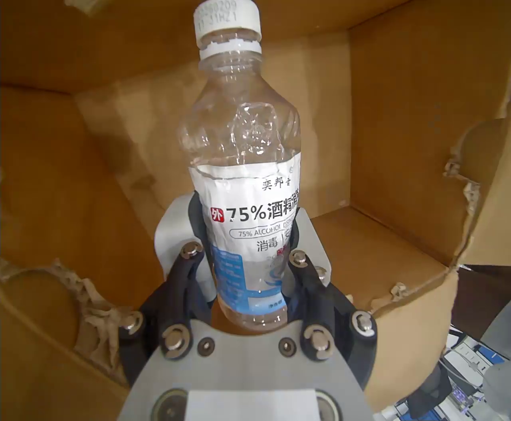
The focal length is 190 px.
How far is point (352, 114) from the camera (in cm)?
24.1
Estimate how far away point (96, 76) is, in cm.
14.5
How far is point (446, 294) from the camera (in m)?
0.173
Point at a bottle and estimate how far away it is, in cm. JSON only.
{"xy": [239, 140], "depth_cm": 8.1}
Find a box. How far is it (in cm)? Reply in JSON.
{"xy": [419, 119], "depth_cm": 16.2}
